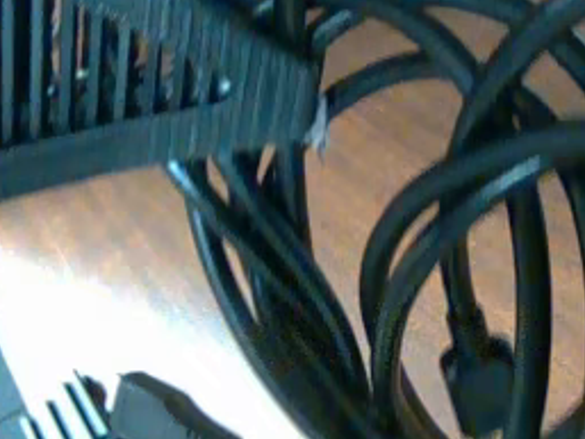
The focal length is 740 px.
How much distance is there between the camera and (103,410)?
0.63 meters

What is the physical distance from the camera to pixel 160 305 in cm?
67.6

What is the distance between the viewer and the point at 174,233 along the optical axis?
717 mm

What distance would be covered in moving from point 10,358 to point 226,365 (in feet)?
0.83

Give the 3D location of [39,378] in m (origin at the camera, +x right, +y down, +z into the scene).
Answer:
(-0.225, 0.141, 0.703)

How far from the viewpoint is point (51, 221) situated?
826 mm

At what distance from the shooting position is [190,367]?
622 millimetres

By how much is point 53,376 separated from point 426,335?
0.36m

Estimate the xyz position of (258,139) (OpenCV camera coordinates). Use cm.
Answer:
(-0.6, -1.5, 13.7)

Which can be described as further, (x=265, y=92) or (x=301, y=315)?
(x=301, y=315)

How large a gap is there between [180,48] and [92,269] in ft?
2.13

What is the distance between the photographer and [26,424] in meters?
0.65

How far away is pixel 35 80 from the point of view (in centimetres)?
13.2

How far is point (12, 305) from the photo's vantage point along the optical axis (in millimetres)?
781

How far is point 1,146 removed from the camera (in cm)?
13.6

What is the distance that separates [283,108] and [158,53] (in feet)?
0.08

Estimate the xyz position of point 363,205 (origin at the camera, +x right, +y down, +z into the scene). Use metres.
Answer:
(0.060, -0.012, 0.619)

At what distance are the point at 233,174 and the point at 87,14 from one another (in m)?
0.04

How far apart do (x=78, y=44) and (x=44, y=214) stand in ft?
2.44
